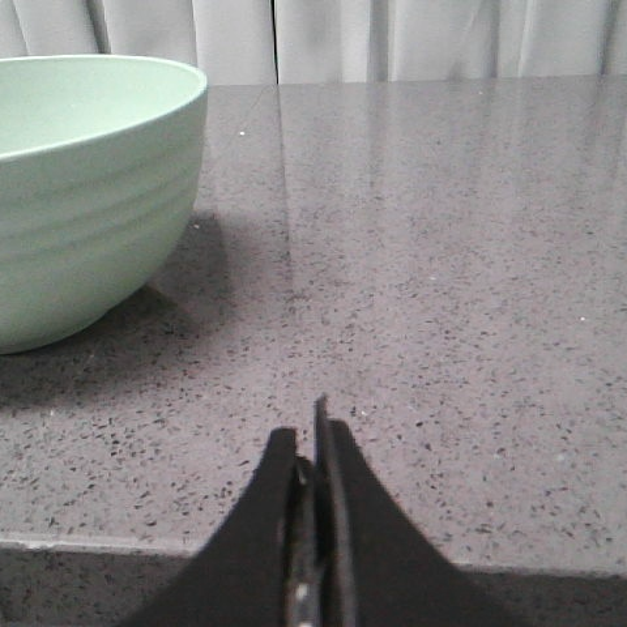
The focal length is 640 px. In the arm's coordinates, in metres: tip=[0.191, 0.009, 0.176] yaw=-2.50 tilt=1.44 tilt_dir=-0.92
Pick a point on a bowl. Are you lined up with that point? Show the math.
Bowl: at (28, 195)
Going straight down, the gripper lands: below the picture
Error right in the picture: about -0.084 m
Error up in the picture: about 0.103 m
Picture right, in the arm's axes = (cos(yaw), sin(yaw)) = (cos(-2.50), sin(-2.50)) = (-0.801, -0.598)
Picture up, in the arm's axes = (-sin(yaw), cos(yaw)) = (0.598, -0.801)
Move = error right * picture right + error up * picture up = -0.084 * (-0.801, -0.598) + 0.103 * (0.598, -0.801) = (0.129, -0.032) m
Target = tip + move = (0.191, 0.009) + (0.129, -0.032) = (0.320, -0.023) m
Distance to move = sqrt(0.129^2 + (-0.032)^2) = 0.133 m
Lined up (within 0.02 m)? 0.133 >= 0.02, so no
